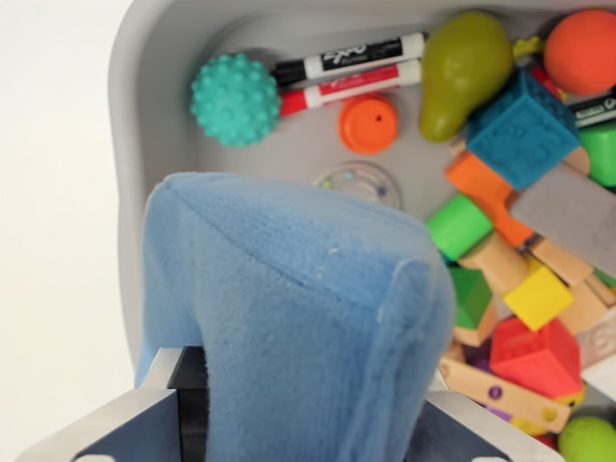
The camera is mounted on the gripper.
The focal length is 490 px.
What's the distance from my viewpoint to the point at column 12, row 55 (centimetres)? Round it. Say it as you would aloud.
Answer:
forty centimetres
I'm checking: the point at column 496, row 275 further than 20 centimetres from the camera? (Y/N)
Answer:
Y
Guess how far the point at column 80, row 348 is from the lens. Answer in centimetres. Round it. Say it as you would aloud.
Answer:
forty-eight centimetres
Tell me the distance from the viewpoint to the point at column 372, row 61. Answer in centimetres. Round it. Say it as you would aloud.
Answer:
thirty-eight centimetres
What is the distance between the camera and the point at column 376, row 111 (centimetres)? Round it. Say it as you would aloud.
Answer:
thirty-eight centimetres
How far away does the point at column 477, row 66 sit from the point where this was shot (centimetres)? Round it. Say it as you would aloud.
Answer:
thirty-four centimetres
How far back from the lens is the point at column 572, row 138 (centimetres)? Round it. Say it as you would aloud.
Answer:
thirty-four centimetres
